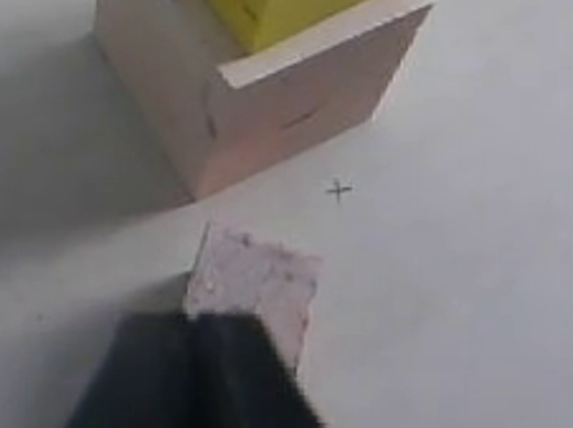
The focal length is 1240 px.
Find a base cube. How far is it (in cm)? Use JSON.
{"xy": [231, 112], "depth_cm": 39.2}
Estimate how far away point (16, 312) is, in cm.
41.4
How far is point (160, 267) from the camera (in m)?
0.429
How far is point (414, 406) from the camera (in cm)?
41.6
